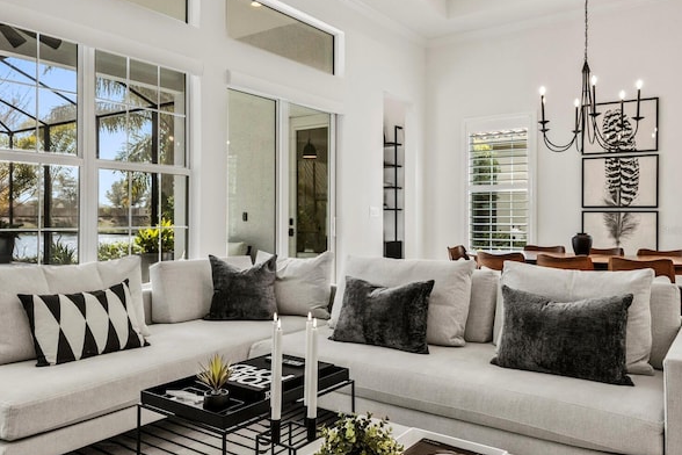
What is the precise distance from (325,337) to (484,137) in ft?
14.1

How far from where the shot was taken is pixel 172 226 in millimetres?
4344

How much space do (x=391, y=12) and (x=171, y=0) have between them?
278 cm

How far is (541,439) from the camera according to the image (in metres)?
2.29

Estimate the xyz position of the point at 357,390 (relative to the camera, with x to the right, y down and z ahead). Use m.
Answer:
(0.08, 0.79, 2.80)

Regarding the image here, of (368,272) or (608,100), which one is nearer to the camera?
(368,272)

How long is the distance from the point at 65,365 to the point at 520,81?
561 cm

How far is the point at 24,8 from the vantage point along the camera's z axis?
3335mm

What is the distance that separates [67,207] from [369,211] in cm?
337

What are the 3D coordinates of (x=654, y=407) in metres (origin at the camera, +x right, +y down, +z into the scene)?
(1.16, 0.67, 2.13)

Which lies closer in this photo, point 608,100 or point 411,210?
point 608,100

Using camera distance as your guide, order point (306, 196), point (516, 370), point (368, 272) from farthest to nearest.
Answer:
point (306, 196) → point (368, 272) → point (516, 370)

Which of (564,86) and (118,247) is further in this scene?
(564,86)

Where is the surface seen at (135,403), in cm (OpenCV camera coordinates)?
(-95, 81, 263)

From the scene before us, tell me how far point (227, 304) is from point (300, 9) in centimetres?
298

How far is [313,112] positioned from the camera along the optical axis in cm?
571

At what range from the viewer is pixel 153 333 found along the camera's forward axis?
334cm

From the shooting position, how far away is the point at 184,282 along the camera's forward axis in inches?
147

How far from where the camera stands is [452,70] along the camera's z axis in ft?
23.2

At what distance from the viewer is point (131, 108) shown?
4064 millimetres

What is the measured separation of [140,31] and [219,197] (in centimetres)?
135

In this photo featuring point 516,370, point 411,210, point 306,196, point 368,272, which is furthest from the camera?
point 411,210

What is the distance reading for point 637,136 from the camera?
19.0 feet
